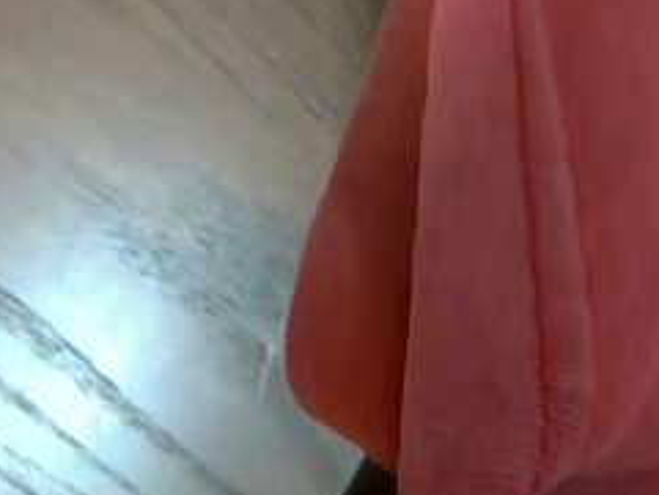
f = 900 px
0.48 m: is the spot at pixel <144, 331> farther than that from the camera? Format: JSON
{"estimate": false}
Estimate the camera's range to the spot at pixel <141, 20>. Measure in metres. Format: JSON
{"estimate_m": 0.208}
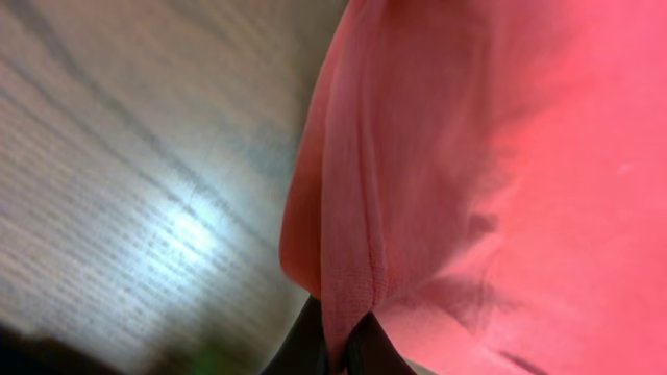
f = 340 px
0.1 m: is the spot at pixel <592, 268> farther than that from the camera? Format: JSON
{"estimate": true}
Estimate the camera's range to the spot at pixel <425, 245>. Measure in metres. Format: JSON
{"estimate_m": 0.188}
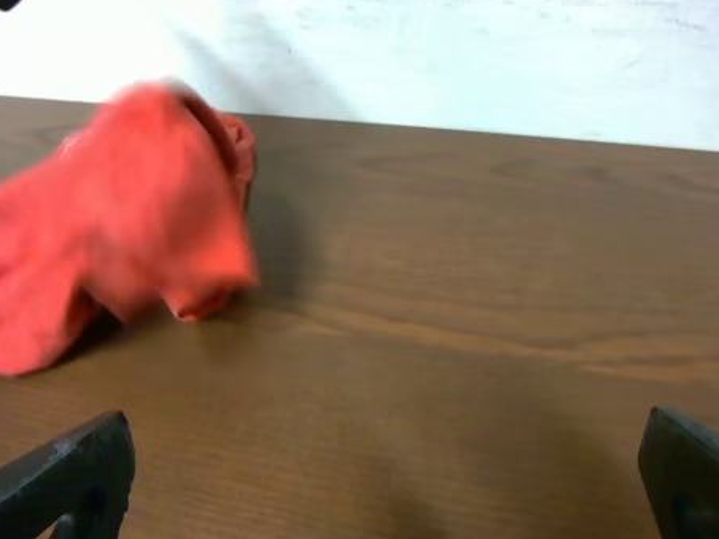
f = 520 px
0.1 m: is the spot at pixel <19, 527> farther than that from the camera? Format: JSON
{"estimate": false}
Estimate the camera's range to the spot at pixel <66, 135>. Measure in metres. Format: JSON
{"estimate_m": 0.606}
